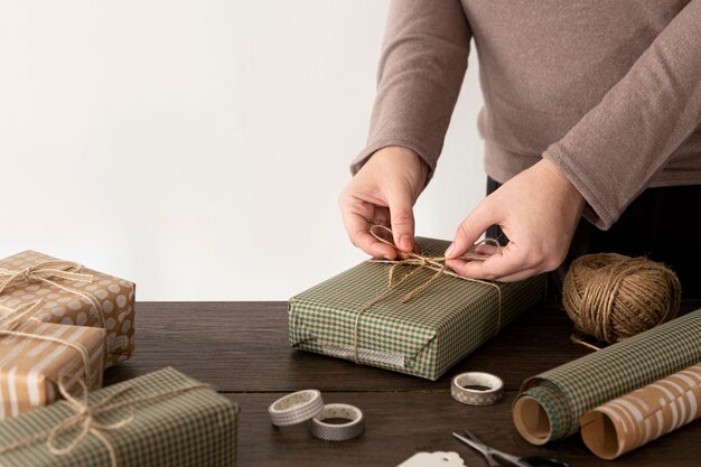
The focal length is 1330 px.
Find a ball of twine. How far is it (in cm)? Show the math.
Location: (619, 295)
Edge pixels: (562, 296), (681, 293)
Apparent span = √((681 - 562)² + (296 - 293)²) = 119 px
True span ≈ 11.8 cm
Depth = focal length × true span / apparent span = 1330 × 11.8 / 119 = 131.9 cm
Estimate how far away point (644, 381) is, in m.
1.183
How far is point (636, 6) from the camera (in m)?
1.496
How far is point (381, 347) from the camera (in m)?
1.266
